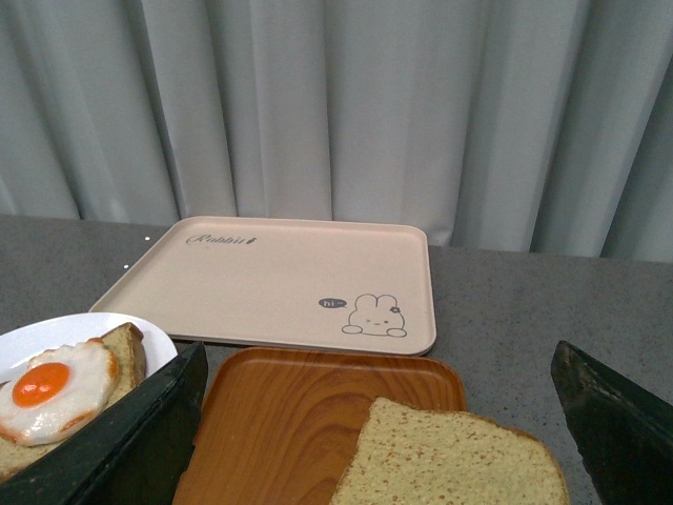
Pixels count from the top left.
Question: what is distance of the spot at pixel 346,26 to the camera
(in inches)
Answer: 19.3 in

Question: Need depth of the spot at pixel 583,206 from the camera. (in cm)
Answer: 55.9 cm

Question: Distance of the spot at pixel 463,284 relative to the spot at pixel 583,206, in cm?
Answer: 20.8 cm

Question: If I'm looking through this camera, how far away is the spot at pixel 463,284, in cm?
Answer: 51.4 cm

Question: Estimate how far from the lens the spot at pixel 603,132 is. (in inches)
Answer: 19.9 in

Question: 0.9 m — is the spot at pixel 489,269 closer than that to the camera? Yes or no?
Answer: Yes

